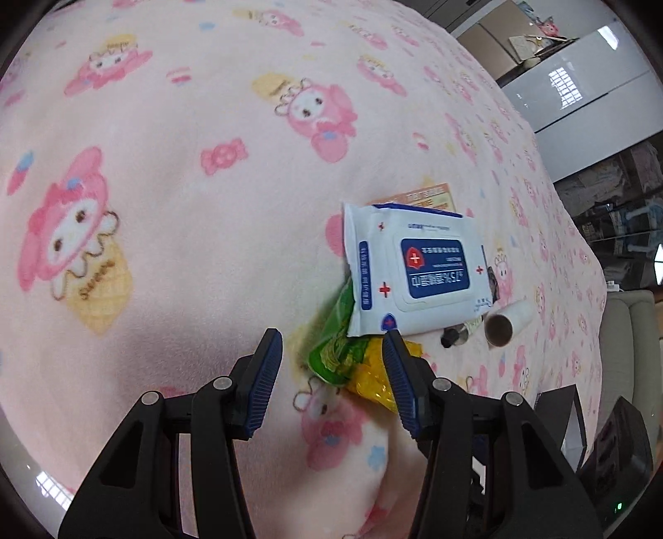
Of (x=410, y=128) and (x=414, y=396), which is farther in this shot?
(x=410, y=128)

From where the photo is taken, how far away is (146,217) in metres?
0.106

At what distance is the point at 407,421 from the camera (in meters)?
0.069

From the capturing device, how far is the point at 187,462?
3.44 inches

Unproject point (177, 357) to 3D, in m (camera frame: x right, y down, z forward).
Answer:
(-0.073, 0.041, 0.100)

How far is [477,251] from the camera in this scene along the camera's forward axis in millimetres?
215

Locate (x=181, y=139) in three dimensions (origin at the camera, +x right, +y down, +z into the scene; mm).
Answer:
(-92, -81, 123)

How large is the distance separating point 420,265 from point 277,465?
165 millimetres

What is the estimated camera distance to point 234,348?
118 mm

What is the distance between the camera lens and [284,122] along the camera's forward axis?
160mm

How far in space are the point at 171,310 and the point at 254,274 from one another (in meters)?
0.048

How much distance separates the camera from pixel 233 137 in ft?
0.460

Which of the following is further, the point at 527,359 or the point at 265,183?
the point at 527,359

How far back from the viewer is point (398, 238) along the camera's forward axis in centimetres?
17.6

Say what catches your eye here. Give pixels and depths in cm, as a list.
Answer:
- cardboard roll [508,321]: 24.0 cm
- pink cartoon-print blanket [187,207]: 12.0 cm
- small cream tube [460,332]: 22.0 cm
- orange card [426,199]: 22.2 cm

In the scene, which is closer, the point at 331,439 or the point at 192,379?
the point at 192,379

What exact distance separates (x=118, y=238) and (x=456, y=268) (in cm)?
23.7

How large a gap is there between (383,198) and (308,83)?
0.411 ft
